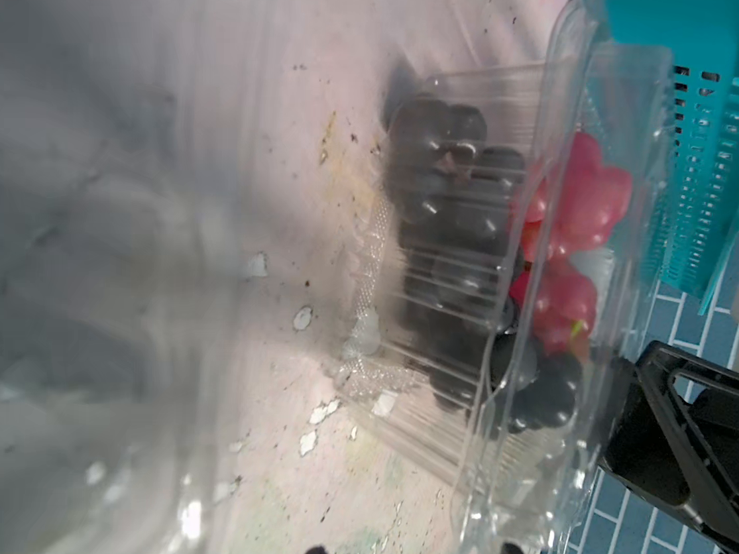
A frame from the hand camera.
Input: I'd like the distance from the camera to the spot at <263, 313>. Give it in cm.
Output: 11.9
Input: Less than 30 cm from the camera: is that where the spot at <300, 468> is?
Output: yes
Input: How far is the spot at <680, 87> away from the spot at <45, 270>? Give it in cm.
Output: 27.3
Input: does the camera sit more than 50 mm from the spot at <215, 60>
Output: yes
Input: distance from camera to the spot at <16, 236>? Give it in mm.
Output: 77
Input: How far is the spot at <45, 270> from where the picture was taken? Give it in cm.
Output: 8.1
